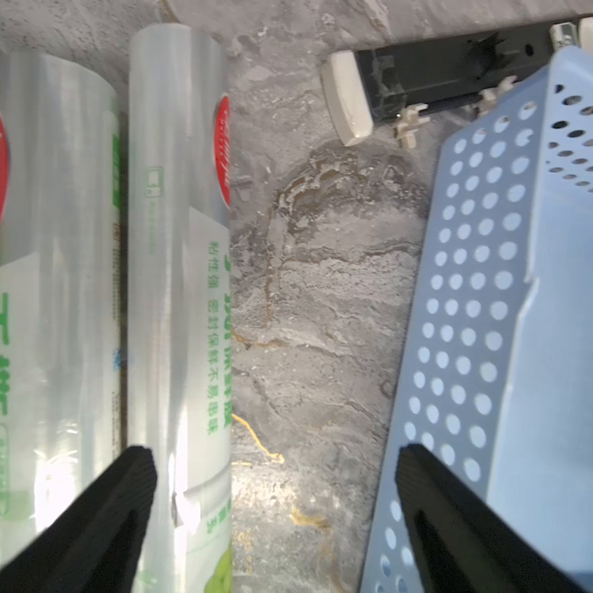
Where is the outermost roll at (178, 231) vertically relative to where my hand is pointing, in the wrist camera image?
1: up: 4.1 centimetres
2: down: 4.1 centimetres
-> 1
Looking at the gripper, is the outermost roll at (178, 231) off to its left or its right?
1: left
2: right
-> 1
